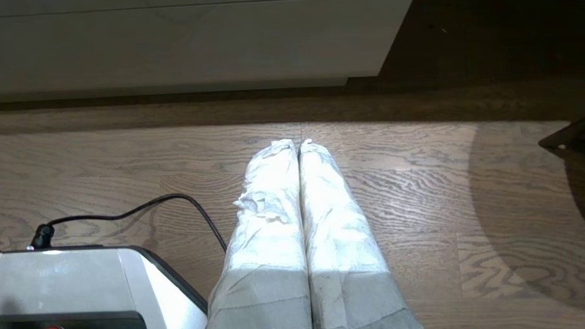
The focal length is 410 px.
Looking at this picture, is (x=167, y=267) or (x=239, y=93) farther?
(x=239, y=93)

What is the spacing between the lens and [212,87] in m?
0.863

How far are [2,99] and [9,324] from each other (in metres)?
0.553

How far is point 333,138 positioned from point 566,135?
0.435m

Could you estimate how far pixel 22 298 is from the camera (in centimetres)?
55.5

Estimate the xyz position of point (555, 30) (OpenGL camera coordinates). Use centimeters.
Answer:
(57.1, 29.0, -94.7)

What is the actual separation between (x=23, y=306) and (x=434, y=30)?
94.7 centimetres

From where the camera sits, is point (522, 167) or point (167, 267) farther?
point (522, 167)

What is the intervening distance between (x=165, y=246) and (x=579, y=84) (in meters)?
0.929

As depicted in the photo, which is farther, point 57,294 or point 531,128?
point 531,128

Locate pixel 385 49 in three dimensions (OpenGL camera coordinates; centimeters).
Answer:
(15.7, 19.6, -72.4)

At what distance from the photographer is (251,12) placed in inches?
23.63

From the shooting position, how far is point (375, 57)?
754 mm

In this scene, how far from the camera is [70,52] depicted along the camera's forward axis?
68.2 centimetres

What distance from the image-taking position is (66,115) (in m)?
0.894

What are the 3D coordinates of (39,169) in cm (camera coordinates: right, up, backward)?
(-55.6, -1.1, -86.0)

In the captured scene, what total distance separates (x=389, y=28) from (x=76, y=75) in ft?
1.886

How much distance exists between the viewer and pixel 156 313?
0.554m

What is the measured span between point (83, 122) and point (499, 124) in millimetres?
893

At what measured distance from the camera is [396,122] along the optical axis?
0.891 metres

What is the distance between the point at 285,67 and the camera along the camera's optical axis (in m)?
0.774
